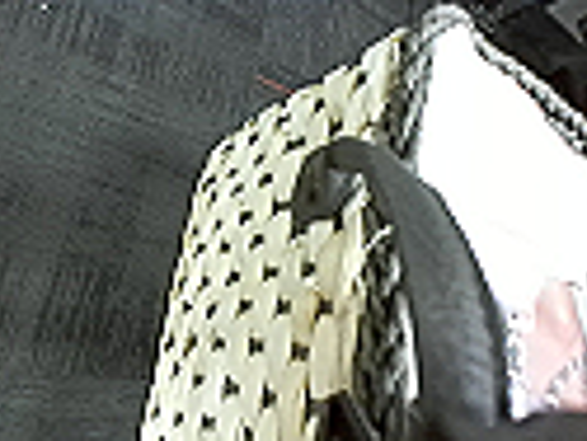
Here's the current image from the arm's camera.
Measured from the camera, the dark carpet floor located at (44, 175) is 59.7cm away.
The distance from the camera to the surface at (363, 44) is 102.1cm.
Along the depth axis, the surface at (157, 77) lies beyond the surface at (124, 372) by 9.8cm.
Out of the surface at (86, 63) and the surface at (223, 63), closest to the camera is the surface at (86, 63).
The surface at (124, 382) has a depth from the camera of 61.4cm.
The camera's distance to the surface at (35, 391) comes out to 55.1cm.
